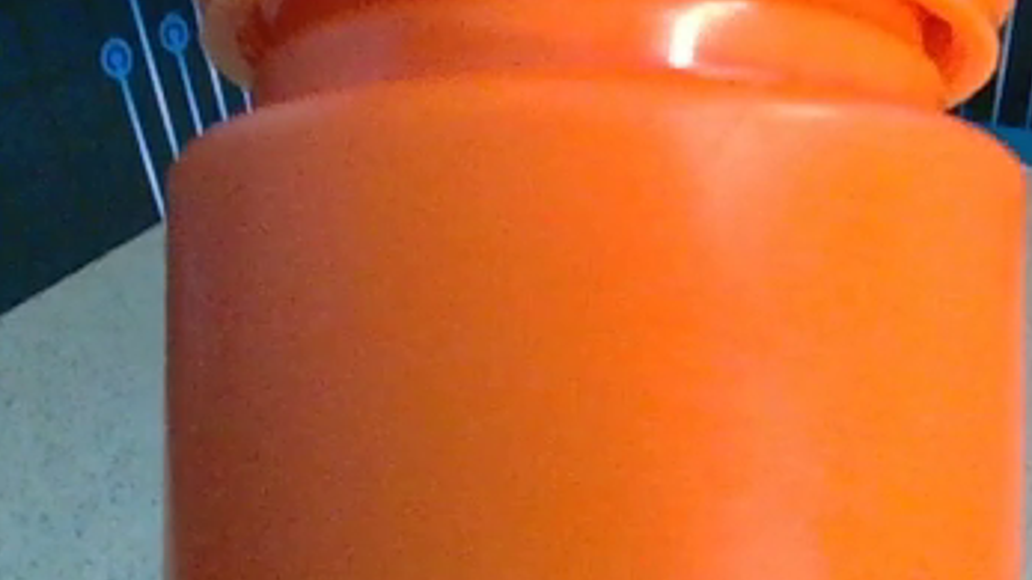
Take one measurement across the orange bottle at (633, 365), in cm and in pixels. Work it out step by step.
True size ≈ 4.3 cm
Edges: (168, 361), (1024, 370)
Size in pixels = √((1024 - 168)² + (370 - 361)²) = 856 px
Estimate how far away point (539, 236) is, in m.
0.05
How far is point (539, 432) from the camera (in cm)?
4.8
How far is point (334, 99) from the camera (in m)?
0.05
